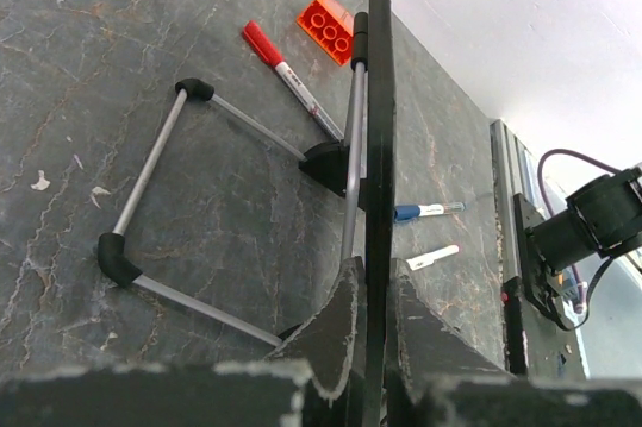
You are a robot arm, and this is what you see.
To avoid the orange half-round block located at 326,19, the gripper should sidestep right.
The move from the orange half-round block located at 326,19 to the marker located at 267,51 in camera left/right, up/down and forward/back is 3.8 cm left, 5.6 cm down and 8.5 cm back.
